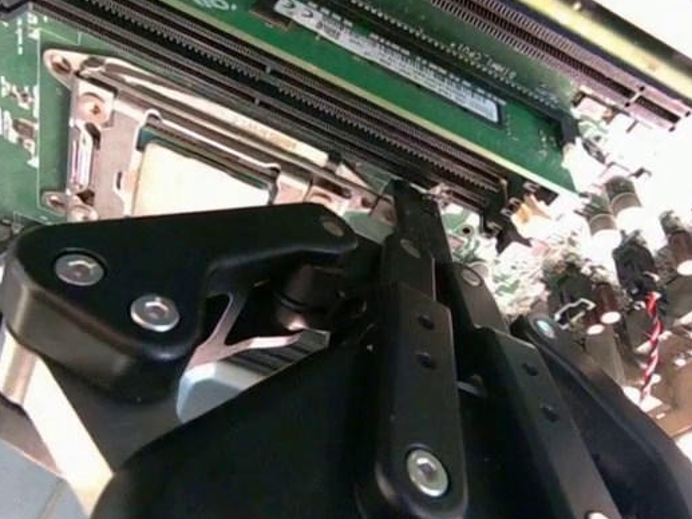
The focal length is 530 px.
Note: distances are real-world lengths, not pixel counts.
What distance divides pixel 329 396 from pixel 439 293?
49mm

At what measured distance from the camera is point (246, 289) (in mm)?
100

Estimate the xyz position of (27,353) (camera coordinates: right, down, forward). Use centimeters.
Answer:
(-4.3, 1.3, 7.3)

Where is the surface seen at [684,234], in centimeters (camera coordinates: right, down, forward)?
(10.0, -0.7, 15.2)

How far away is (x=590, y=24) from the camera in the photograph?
0.168 ft

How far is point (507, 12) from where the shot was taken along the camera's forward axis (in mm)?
109

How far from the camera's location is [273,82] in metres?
0.138

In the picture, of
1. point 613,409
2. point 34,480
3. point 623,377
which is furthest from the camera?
point 34,480

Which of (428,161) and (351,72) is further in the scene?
(428,161)

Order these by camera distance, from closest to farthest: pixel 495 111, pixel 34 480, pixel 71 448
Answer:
pixel 71 448 < pixel 495 111 < pixel 34 480

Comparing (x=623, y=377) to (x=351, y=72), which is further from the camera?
(x=623, y=377)

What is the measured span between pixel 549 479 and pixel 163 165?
131 millimetres

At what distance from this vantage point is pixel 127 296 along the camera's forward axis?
2.91 inches

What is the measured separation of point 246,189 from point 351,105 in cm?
4.3

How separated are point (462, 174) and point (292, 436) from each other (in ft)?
0.336

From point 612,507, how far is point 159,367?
0.203ft

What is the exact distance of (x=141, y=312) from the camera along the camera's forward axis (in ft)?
0.238

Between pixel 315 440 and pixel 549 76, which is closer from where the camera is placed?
pixel 315 440

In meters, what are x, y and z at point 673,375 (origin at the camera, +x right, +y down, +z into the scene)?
(0.108, 0.038, 0.171)

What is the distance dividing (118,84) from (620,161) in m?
0.138

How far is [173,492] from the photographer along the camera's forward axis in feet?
0.185

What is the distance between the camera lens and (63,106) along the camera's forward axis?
0.157m

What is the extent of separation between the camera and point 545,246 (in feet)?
0.540
